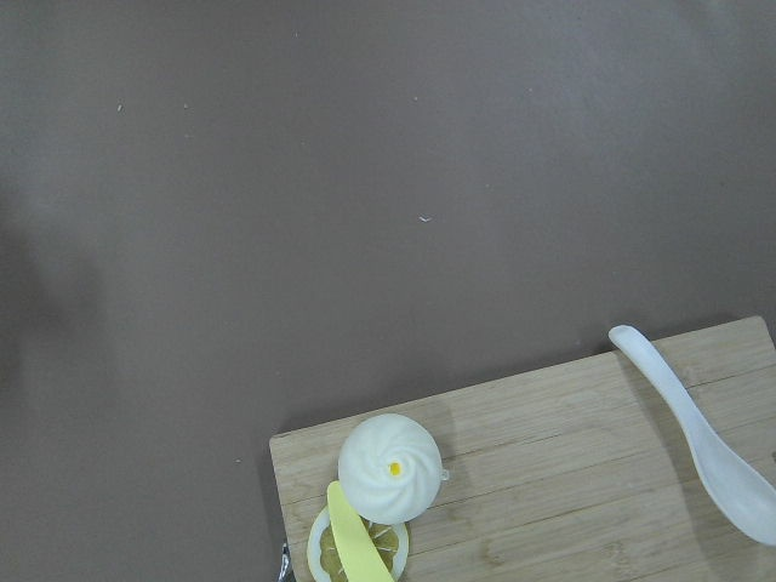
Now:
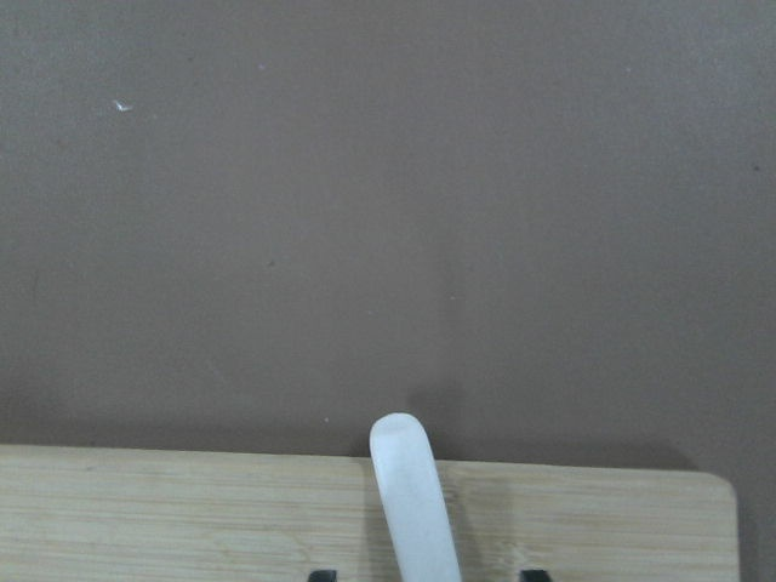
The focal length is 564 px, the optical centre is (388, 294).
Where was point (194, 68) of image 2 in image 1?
[453, 193]
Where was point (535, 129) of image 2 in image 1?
[623, 188]
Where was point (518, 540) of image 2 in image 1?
[687, 362]
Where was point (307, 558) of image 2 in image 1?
[604, 397]
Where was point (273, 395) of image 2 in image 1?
[549, 338]
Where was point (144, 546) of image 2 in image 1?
[531, 413]
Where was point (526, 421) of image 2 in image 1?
[665, 318]
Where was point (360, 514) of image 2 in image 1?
[620, 371]
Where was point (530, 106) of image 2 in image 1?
[617, 178]
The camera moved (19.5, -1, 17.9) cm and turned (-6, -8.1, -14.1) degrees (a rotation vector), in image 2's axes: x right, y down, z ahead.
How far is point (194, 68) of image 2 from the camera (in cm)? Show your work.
Match in image 1: (453, 193)
Lens distortion: small
With the camera's turn undone = (453, 193) rotated by (6, 8.1, 14.1) degrees = (569, 157)
Parallax in x = 569 - 194 = 375 px
Pixels from centre = 569 - 388 = 181 px
Depth = (focal length * move right - pixels from centre * move ahead) / parallax = (564 * 19.5 - 181 * 17.9) / 375 = (10998 - 3239.9) / 375 = 7758.1 / 375 = 20.7 cm
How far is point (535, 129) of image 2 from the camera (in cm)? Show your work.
Match in image 1: (623, 188)
Lens distortion: small
With the camera's turn undone = (623, 188) rotated by (6, 8.1, 14.1) degrees = (758, 193)
Parallax in x = 758 - 535 = 223 px
Pixels from centre = 758 - 388 = 370 px
Depth = (focal length * move right - pixels from centre * move ahead) / parallax = (564 * 19.5 - 370 * 17.9) / 223 = (10998 - 6623) / 223 = 4375 / 223 = 19.6 cm
